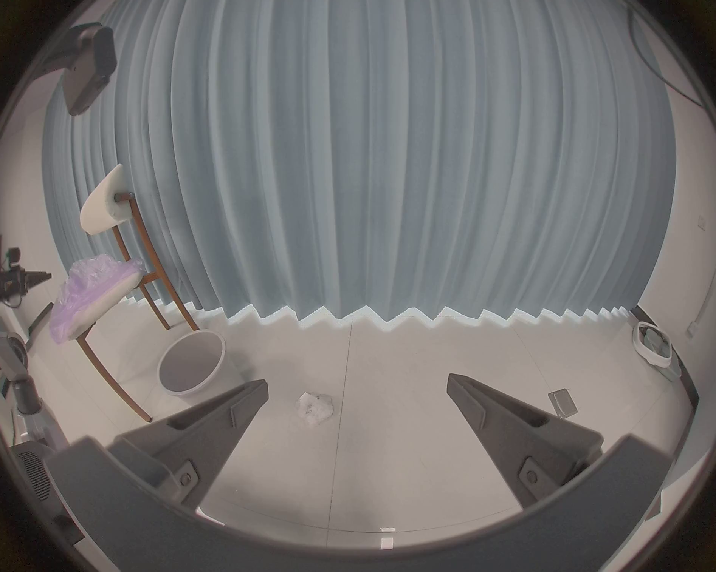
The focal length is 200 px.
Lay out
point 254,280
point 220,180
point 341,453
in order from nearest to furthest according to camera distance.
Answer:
point 341,453 < point 220,180 < point 254,280

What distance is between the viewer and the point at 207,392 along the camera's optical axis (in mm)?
382

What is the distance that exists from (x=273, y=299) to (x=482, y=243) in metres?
0.909

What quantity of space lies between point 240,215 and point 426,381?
87.6cm

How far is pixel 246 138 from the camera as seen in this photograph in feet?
1.707

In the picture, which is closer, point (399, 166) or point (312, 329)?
point (399, 166)

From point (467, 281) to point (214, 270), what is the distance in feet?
3.537

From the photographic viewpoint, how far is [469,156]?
18.27 inches

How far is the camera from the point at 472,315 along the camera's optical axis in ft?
2.636

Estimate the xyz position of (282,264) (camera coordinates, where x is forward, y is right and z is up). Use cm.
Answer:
(77.8, -31.5, 9.1)

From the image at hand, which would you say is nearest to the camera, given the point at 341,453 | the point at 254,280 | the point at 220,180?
the point at 341,453

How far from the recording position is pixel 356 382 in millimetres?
606

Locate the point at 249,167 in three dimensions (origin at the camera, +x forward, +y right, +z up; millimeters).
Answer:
(578, -390, 425)

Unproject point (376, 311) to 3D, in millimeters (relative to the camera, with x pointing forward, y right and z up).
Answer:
(850, 80, -111)

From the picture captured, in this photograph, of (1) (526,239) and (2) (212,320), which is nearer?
(1) (526,239)

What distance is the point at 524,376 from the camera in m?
0.532

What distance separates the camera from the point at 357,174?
0.577 m

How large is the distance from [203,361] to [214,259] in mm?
425

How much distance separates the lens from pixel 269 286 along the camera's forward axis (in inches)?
32.51

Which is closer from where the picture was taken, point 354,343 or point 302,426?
point 302,426

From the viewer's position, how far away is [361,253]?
2.452 feet

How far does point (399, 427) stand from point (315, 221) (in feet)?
2.396

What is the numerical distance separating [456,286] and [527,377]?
45.8cm
